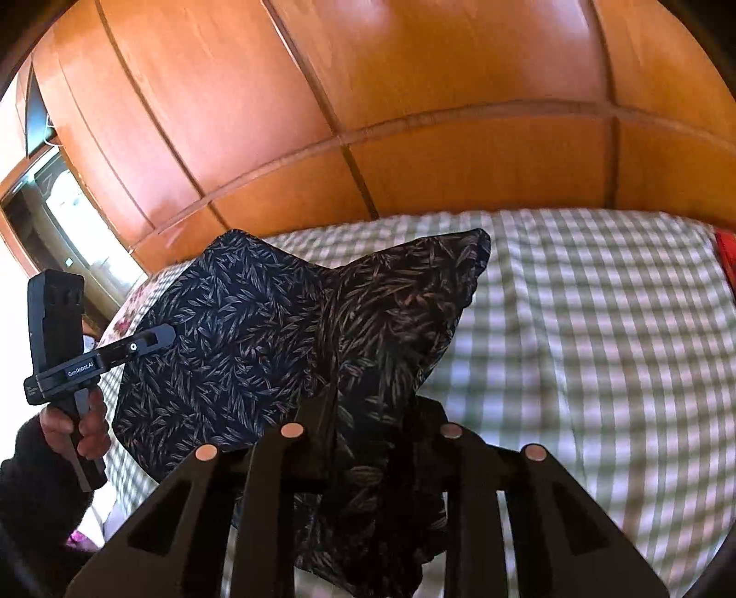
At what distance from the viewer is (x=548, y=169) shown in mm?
288

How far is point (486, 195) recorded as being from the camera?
0.361 metres

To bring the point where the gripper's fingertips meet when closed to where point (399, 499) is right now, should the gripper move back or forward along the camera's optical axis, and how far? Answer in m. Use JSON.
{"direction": "back", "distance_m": 0.053}

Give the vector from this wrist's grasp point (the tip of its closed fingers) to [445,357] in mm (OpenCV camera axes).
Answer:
(68, 5, 107)

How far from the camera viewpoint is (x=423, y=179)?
38.3cm

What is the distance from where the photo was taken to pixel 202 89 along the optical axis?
33.0 cm

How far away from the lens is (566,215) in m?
0.287

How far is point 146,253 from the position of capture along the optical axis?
0.852m

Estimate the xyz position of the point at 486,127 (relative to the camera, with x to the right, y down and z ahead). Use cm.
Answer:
(15.4, -23.1, 28.5)

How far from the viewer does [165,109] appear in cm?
36.8

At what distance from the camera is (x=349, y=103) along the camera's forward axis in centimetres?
32.1

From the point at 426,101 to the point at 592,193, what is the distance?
0.260 metres

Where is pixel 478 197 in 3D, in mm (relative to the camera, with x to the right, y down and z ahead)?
(164, -163, 369)

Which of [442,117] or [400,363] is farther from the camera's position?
[442,117]

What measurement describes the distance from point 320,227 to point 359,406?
1.588 feet

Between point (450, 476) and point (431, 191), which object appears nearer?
point (450, 476)

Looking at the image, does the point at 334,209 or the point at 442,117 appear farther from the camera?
the point at 334,209

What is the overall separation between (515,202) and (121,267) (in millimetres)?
3109

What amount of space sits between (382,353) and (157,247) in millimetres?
1037

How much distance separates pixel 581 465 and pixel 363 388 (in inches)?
6.75

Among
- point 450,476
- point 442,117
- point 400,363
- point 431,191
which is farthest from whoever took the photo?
point 431,191

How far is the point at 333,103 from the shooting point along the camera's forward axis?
0.326 metres

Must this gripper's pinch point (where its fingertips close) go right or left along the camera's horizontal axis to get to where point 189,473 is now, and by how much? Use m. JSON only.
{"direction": "left", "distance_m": 0.047}

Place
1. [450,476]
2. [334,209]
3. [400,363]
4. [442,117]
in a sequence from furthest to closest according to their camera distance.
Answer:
1. [334,209]
2. [442,117]
3. [400,363]
4. [450,476]

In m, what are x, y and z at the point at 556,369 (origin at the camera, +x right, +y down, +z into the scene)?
(0.152, 0.048, 0.186)

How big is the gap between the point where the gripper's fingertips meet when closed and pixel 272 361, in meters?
0.142

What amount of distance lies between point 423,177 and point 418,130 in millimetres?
74
